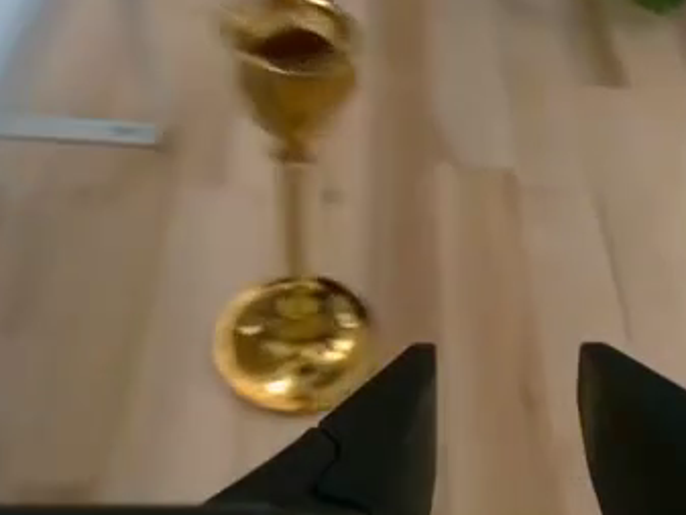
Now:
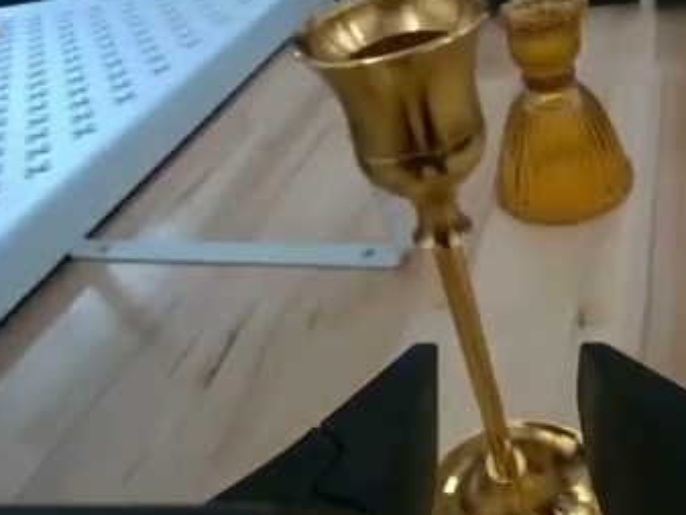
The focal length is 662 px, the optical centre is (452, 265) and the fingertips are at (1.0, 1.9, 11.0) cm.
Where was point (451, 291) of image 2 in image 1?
[290, 200]
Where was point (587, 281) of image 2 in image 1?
[327, 166]
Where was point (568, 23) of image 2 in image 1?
out of view
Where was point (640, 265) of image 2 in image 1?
[366, 154]
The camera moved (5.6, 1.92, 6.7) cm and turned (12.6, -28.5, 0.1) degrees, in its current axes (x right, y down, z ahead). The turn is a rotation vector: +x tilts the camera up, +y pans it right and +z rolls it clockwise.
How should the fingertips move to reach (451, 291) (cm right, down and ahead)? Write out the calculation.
Match in image 1: (290, 200)
Lens distortion: small
With the camera's turn undone = (290, 200) rotated by (-12.6, 28.5, -0.1) degrees = (628, 349)
Shift in x = 628 - 451 = 177 px
Pixels from centre = 628 - 452 = 176 px
Depth = (focal length * move right - pixels from centre * move ahead) / shift = (662 * 5.6 - 176 * 6.7) / 177 = (3707.2 - 1179.2) / 177 = 2528 / 177 = 14.3 cm
Right of the camera = (x - centre x) * depth / focal length = (451 - 452) * 14.3 / 662 = 0.0 cm
Down from the camera = (y - centre y) * depth / focal length = (291 - 265) * 14.3 / 662 = 0.6 cm
From the fingertips = (right, down, depth) - fingertips = (0.0, 0.6, 14.3) - (1.0, 1.9, 11.0) = (-1.0, -1.3, 3.3) cm
Between the fingers? no
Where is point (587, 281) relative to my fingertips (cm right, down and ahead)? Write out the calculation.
Match in image 1: (327, 166)
Lens distortion: small
With the camera's turn undone = (327, 166) rotated by (-12.6, 28.5, -0.1) degrees = (666, 315)
Shift in x = 666 - 587 = 79 px
Pixels from centre = 666 - 452 = 214 px
Depth = (focal length * move right - pixels from centre * move ahead) / shift = (662 * 5.6 - 214 * 6.7) / 79 = (3707.2 - 1433.8) / 79 = 2273.4 / 79 = 28.8 cm
Right of the camera = (x - centre x) * depth / focal length = (587 - 452) * 28.8 / 662 = 5.9 cm
Down from the camera = (y - centre y) * depth / focal length = (281 - 265) * 28.8 / 662 = 0.7 cm
From the fingertips = (right, down, depth) - fingertips = (5.9, 0.7, 28.8) - (1.0, 1.9, 11.0) = (4.9, -1.2, 17.8) cm
Between the fingers? no
